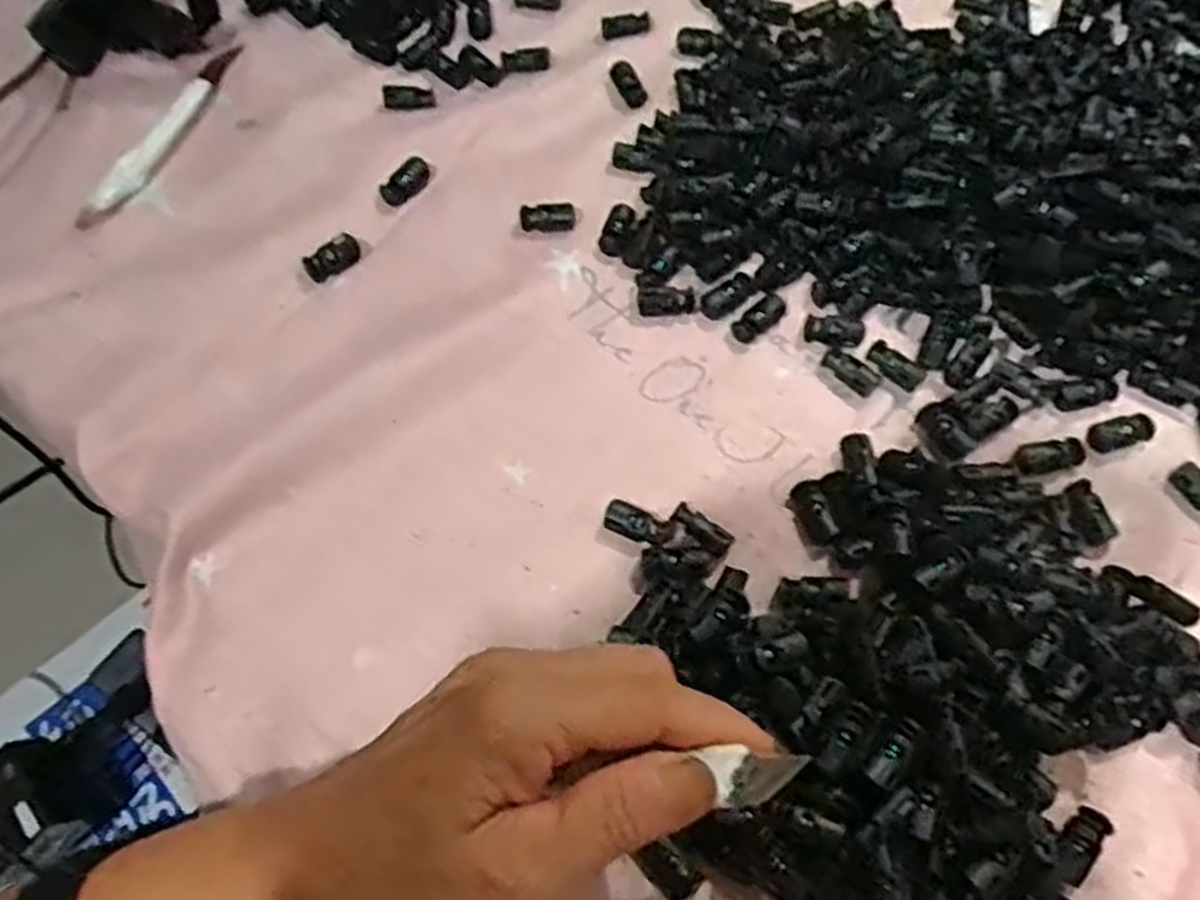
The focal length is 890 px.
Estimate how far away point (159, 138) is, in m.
0.447
